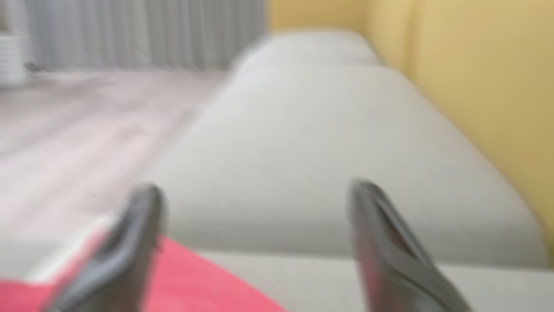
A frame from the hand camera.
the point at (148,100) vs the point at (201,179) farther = the point at (148,100)
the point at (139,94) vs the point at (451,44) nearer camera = the point at (451,44)
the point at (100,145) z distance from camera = 1.89 metres
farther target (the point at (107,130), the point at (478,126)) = the point at (107,130)
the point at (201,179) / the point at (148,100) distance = 2.15 metres
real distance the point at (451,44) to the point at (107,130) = 1.56 metres
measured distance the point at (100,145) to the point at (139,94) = 0.99 metres
